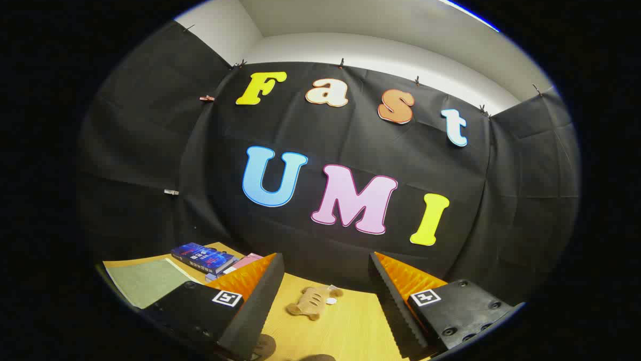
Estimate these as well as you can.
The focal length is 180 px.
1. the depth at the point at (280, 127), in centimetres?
92
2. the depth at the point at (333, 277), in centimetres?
78
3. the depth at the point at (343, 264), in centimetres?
79
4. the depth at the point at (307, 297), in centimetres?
49
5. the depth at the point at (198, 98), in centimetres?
89
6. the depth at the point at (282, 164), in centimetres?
89
